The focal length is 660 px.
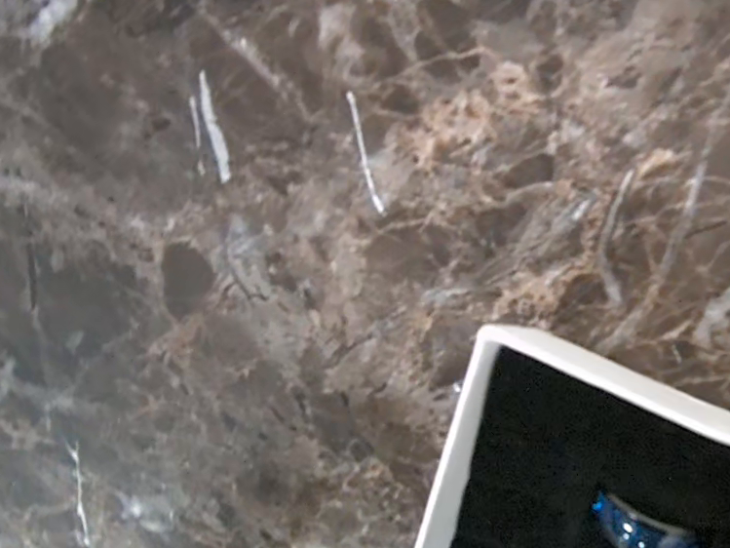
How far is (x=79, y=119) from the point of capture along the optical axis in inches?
8.06

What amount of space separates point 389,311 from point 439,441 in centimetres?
3.0

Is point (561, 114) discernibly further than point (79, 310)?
No

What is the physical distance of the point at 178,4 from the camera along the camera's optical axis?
0.191 metres

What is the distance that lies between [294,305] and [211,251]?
2.7 cm

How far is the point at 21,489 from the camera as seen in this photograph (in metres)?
0.206

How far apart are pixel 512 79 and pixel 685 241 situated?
50 mm

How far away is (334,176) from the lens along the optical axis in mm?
164

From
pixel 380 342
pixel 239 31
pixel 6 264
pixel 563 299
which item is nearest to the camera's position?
pixel 563 299

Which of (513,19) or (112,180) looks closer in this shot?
(513,19)

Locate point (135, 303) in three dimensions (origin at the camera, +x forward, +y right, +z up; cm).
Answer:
(19.1, -5.4, -0.8)

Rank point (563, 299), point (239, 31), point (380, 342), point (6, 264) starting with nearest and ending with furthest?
1. point (563, 299)
2. point (380, 342)
3. point (239, 31)
4. point (6, 264)

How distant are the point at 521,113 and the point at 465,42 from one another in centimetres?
2.0

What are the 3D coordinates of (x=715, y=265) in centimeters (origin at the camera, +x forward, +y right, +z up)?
(11.8, 6.9, 0.2)

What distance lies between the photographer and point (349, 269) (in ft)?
0.527

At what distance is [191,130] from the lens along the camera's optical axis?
18.6 cm

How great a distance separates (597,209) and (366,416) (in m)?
0.068

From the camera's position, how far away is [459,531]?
0.127 metres

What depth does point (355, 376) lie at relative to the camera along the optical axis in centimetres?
15.7

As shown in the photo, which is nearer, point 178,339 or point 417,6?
point 417,6

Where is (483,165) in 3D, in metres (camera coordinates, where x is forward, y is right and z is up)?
(0.145, 0.027, 0.022)

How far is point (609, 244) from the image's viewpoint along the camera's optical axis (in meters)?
0.129

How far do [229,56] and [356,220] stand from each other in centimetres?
5.2
